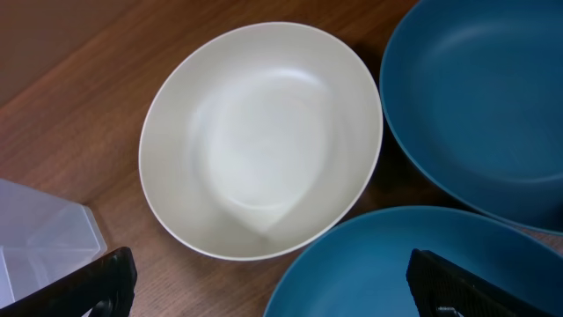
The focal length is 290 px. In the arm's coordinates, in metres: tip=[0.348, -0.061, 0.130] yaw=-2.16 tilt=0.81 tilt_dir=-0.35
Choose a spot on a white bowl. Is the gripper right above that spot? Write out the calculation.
White bowl: at (262, 133)
Going straight down, the gripper lands at: (317, 262)
Error right in the image ≈ -0.053 m
Error up in the image ≈ 0.117 m
Image right, in the arm's axes = (cos(yaw), sin(yaw)) = (cos(-2.16), sin(-2.16)) = (-0.556, -0.831)
Image up, in the arm's axes = (-sin(yaw), cos(yaw)) = (0.831, -0.556)
Move = error right × image right + error up × image up = -0.053 × (-0.556, -0.831) + 0.117 × (0.831, -0.556) = (0.127, -0.021) m
New position = tip + move = (0.348, -0.061) + (0.127, -0.021) = (0.475, -0.082) m
Length of the move = √(0.127² + (-0.021)²) = 0.129 m
Lined up (within 0.02 m)? 0.129 ≥ 0.02, so no
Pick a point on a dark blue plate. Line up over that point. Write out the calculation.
Dark blue plate: at (345, 280)
Going straight down, the gripper lands at: (317, 262)
Error right in the image ≈ 0.016 m
Error up in the image ≈ -0.012 m
Image right, in the arm's axes = (cos(yaw), sin(yaw)) = (cos(-2.16), sin(-2.16)) = (-0.556, -0.831)
Image up, in the arm's axes = (-sin(yaw), cos(yaw)) = (0.831, -0.556)
Move = error right × image right + error up × image up = 0.016 × (-0.556, -0.831) + (-0.012) × (0.831, -0.556) = (-0.019, -0.007) m
New position = tip + move = (0.348, -0.061) + (-0.019, -0.007) = (0.329, -0.068) m
Length of the move = √((-0.019)² + (-0.007)²) = 0.02025 m
Lined up already (within 0.02 m)? 0.02025 ≥ 0.02, so no
